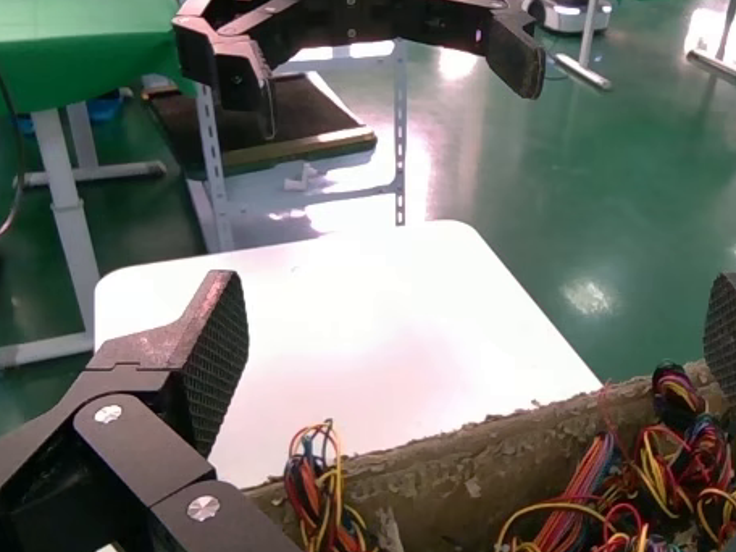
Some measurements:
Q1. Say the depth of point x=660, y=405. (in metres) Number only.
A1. 0.48

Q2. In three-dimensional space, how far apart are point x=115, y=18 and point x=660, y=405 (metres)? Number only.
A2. 1.48

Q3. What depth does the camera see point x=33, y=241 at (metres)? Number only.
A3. 2.27

